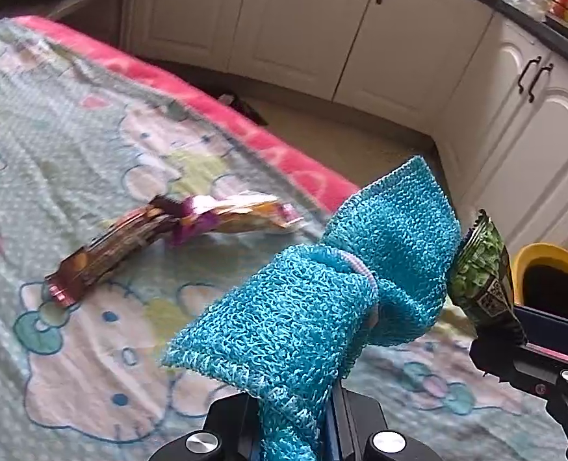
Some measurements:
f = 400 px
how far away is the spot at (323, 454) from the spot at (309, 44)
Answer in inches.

About 57.0 inches.

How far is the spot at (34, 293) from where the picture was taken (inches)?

Depth: 7.0 inches.

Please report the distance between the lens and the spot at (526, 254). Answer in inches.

15.9 inches or so.

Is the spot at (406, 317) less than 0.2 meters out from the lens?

yes

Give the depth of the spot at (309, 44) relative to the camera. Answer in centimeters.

I'd say 133.3 centimeters.

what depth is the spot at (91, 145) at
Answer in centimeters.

I'd estimate 26.1 centimeters.

